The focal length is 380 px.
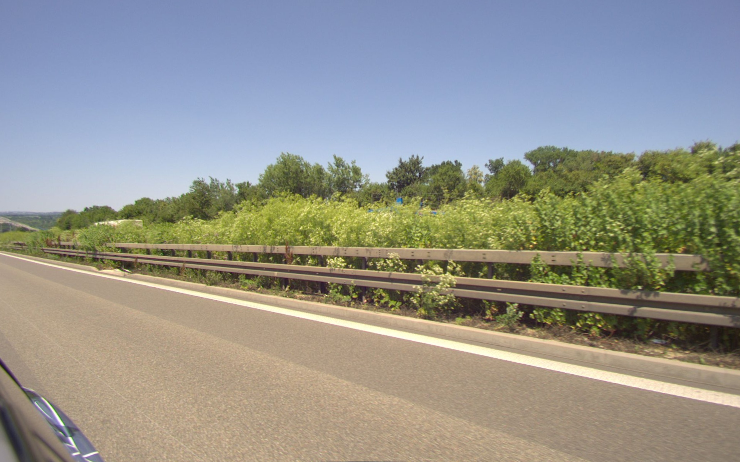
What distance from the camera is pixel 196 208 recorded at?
69.3 meters

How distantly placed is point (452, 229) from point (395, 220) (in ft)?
3.56

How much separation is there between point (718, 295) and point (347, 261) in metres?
5.74

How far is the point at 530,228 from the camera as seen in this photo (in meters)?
5.74

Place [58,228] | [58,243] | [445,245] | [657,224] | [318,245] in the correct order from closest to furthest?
[657,224] < [445,245] < [318,245] < [58,243] < [58,228]

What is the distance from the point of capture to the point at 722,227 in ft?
13.5

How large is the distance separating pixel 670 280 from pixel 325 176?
41.7 meters

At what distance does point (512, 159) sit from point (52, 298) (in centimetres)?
3165

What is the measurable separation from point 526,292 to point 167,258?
473 inches

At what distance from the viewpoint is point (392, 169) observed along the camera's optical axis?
3984cm

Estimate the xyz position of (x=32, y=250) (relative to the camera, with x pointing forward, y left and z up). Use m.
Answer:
(28.91, 24.98, -1.52)

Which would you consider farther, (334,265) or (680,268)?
(334,265)

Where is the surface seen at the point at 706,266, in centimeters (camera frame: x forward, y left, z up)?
(418, -372, -39)

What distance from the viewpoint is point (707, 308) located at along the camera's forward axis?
411 cm

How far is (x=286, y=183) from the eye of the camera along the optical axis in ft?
166

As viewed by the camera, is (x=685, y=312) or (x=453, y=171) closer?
(x=685, y=312)

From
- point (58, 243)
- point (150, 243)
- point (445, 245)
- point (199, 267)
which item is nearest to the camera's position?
point (445, 245)

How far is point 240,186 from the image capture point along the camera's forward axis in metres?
62.3

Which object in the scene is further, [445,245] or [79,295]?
[79,295]

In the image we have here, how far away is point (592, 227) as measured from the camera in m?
5.15

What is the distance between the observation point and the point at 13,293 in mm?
10775

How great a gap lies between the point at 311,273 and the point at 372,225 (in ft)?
5.84

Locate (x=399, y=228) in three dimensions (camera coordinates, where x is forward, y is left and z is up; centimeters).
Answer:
(717, -66, 2)
